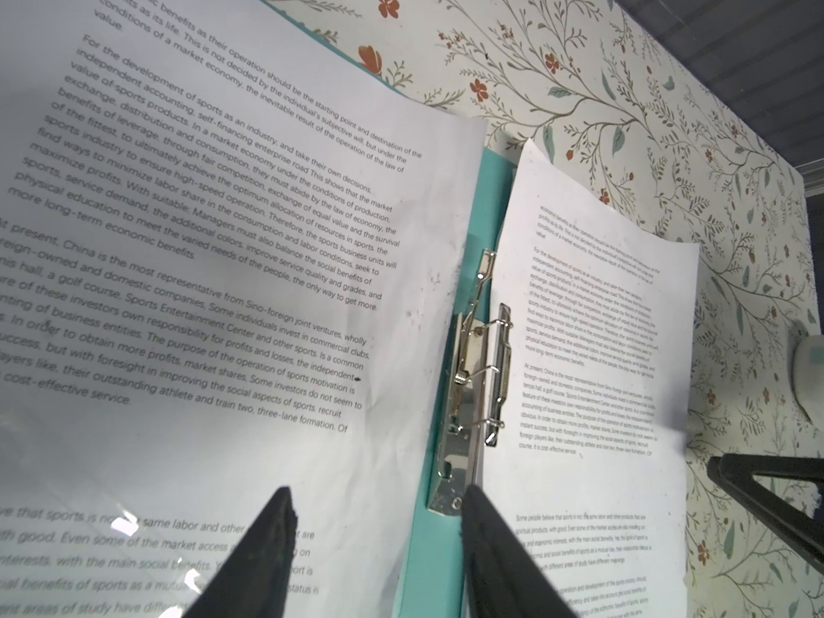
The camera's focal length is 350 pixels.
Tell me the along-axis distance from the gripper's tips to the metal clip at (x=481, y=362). 10.5 centimeters
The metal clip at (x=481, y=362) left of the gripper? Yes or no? No
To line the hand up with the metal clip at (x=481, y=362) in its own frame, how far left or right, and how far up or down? 6.3 centimeters to the right, then 2.9 centimeters down
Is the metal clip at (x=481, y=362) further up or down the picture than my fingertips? Up
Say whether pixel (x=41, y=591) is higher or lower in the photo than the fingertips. Lower
